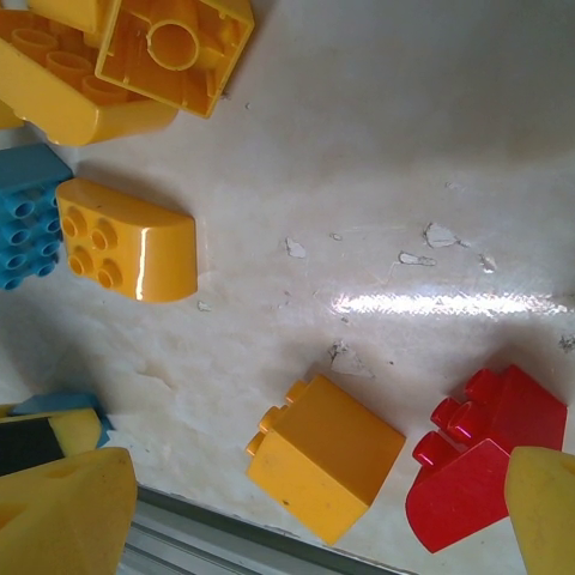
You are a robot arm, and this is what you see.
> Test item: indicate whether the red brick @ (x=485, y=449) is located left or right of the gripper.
Right, I think.
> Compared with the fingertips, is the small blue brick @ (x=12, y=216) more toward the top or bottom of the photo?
The small blue brick @ (x=12, y=216) is nearer the top of the photo than the fingertips.
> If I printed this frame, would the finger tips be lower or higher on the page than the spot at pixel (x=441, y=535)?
The finger tips are higher in the frame.
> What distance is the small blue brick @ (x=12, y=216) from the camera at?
Approximately 0.186 m.
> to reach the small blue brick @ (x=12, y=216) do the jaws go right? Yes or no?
no
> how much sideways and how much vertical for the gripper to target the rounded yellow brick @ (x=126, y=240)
Move 0.067 m left and 0.018 m up.
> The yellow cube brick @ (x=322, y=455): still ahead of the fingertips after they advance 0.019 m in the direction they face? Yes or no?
yes
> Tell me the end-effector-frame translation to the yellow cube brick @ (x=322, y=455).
You'd move 0.001 m right, 0.037 m down and 0.041 m forward.
